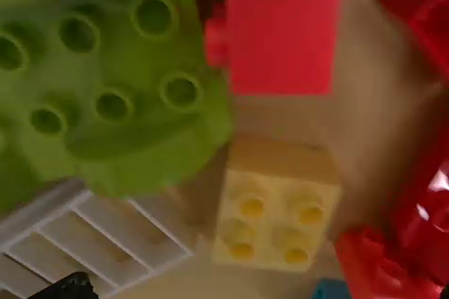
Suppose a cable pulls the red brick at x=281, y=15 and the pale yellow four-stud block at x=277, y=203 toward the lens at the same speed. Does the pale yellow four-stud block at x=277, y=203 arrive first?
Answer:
no
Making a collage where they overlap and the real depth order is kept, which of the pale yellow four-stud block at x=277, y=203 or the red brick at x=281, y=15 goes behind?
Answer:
the pale yellow four-stud block
